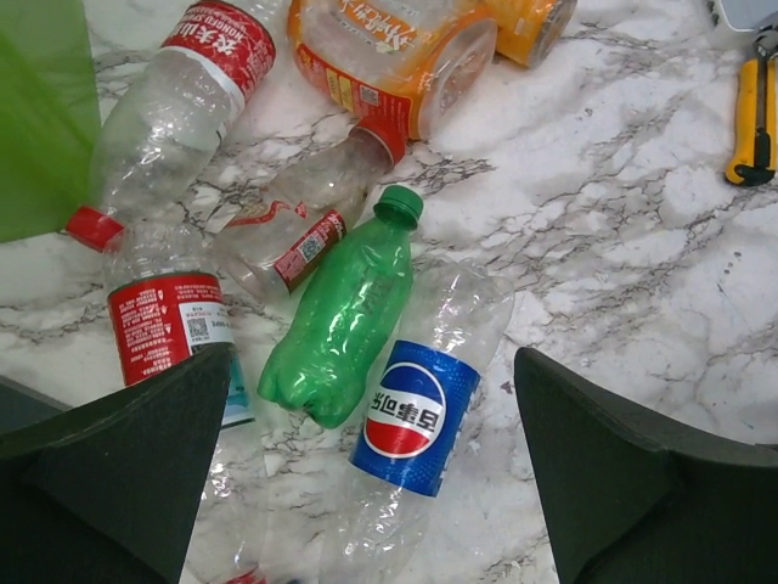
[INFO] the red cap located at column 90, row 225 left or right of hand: left
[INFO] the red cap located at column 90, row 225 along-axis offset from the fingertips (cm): 13
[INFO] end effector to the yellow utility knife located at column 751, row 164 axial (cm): 25
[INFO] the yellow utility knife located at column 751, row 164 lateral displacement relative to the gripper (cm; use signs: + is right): 30
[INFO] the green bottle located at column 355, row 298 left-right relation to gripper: left
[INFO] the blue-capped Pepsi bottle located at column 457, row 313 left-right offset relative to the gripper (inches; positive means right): 2
